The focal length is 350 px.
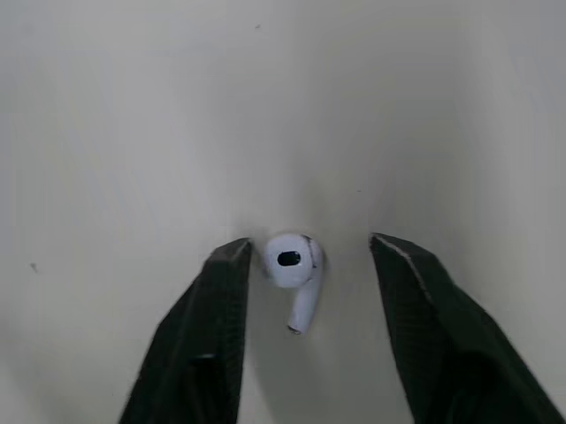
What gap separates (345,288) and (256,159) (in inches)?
1.81

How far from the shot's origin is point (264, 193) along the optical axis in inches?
3.92

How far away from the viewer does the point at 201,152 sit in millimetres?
97

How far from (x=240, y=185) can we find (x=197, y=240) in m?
0.021

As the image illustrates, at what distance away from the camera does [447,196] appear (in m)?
0.097

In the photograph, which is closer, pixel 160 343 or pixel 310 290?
pixel 160 343

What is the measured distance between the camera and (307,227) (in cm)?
10.1

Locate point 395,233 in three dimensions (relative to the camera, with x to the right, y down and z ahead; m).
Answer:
(0.032, 0.006, 0.099)

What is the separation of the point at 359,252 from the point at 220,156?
49 mm

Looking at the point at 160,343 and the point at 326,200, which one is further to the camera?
the point at 326,200

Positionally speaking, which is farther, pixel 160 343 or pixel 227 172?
pixel 227 172

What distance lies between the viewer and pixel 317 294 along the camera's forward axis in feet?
0.337

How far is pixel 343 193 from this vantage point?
99mm

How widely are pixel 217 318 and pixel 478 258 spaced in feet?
0.254

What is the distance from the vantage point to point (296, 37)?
9.0 centimetres

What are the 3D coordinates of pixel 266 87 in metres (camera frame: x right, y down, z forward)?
(-0.005, -0.034, 0.093)

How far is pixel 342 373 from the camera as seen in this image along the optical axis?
0.350 ft

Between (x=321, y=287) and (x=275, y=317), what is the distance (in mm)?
17

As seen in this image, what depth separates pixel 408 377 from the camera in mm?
77

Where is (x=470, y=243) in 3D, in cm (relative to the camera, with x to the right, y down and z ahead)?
(5.4, 0.9, 10.0)

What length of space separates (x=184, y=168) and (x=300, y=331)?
0.059 metres
